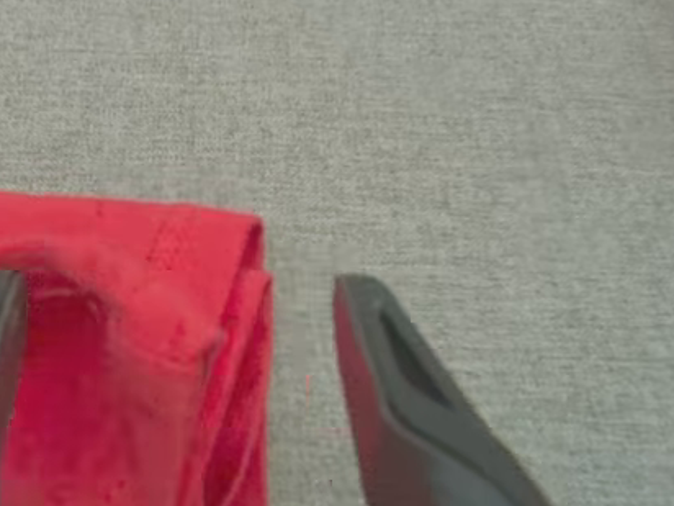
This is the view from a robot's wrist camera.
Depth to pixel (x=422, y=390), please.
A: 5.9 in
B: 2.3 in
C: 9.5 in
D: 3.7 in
D
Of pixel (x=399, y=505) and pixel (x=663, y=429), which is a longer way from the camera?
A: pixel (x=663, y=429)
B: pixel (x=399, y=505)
A
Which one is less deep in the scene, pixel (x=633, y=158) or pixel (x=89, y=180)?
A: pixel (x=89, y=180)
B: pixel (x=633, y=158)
A
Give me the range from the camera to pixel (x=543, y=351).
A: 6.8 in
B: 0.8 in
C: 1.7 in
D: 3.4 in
A
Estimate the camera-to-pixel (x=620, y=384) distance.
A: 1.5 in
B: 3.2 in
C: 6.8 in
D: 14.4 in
C
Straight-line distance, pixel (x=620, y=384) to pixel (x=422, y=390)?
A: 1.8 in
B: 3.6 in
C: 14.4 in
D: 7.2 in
B
